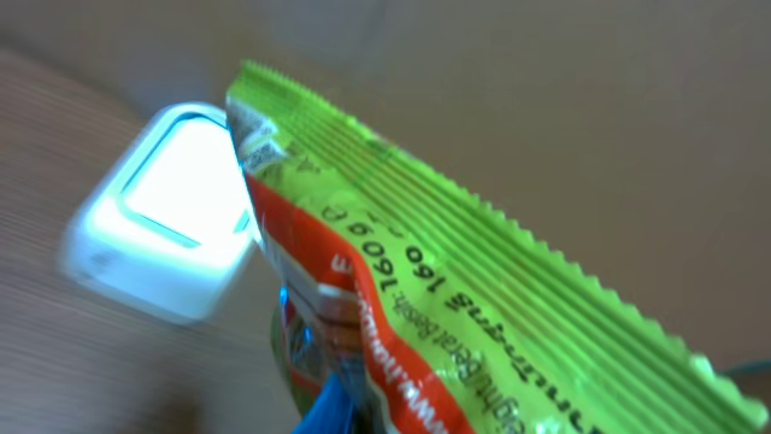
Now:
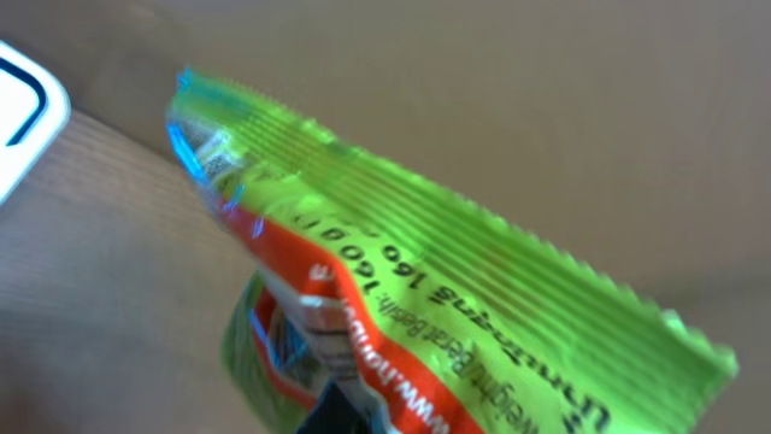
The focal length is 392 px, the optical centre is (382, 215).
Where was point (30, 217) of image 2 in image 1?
[240, 265]
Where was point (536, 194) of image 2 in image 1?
[721, 220]
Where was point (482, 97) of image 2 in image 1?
[645, 115]
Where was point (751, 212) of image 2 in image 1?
out of view
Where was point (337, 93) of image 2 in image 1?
[492, 133]
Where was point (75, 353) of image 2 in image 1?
[275, 387]
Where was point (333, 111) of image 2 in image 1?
[486, 152]
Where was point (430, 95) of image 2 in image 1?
[587, 122]
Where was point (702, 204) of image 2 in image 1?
out of view
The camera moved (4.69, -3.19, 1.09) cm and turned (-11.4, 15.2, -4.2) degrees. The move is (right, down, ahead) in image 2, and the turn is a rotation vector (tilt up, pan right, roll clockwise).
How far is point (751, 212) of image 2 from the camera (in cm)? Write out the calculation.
Match in image 1: out of view, so can't triangulate
Depth ≈ 43.4 cm
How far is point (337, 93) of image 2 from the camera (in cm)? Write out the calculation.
Match in image 1: (492, 133)
Lens distortion: small
Corrected for the turn = (492, 133) rotated by (11.4, -15.2, 4.2) degrees = (397, 57)
Parallax in x = 397 - 337 = 60 px
Pixels from centre = 397 - 382 = 15 px
Depth = (focal length × move right - pixels from centre × move ahead) / parallax = (392 × 4.69 - 15 × 1.09) / 60 = (1838.48 - 16.35) / 60 = 1822.13 / 60 = 30.4 cm
